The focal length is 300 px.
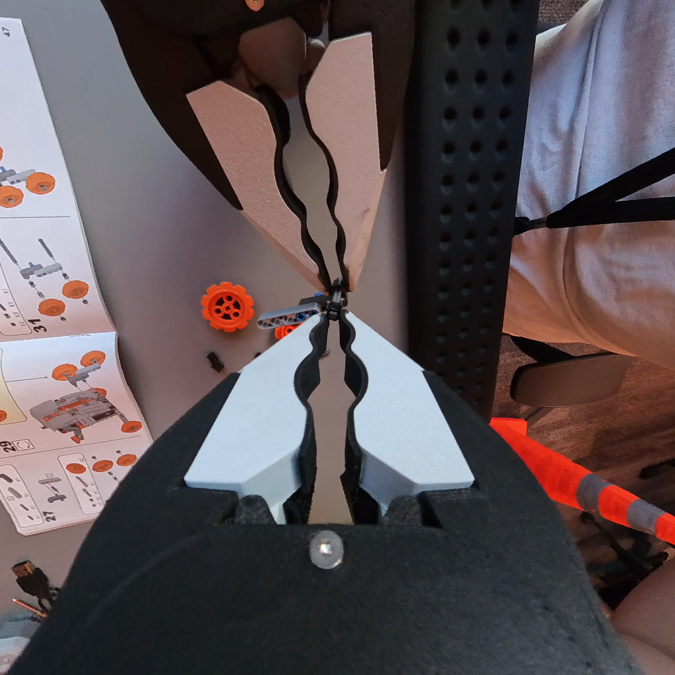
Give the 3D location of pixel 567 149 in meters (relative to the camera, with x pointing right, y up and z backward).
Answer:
(0.193, 0.158, -0.253)

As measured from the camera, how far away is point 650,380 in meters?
1.562

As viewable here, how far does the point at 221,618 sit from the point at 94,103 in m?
0.273

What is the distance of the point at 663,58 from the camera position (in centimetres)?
20.3

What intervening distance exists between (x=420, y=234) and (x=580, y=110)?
0.158 metres

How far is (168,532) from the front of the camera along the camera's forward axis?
0.055 m

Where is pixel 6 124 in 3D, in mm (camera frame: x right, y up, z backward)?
(-200, 129, -180)

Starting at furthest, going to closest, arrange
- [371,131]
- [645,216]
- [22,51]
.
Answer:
[645,216] → [22,51] → [371,131]

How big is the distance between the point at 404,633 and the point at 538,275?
344mm

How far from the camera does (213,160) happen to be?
0.116m

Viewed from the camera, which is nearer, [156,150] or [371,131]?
[371,131]

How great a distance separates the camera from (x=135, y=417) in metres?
0.252

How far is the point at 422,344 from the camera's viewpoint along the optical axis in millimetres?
284

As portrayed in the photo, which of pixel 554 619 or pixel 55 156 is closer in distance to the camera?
pixel 554 619

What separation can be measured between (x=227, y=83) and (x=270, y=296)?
0.161m

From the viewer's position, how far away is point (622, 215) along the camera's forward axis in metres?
0.221

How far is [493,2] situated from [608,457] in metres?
2.287

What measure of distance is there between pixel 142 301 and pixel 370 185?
0.199m

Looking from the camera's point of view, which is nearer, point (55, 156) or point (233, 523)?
point (233, 523)

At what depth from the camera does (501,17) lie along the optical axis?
20.8 centimetres

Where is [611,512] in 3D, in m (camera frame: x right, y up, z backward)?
(0.817, -0.523, -0.883)

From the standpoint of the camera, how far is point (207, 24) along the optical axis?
0.089 meters

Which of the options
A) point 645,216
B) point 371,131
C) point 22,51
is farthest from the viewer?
point 645,216
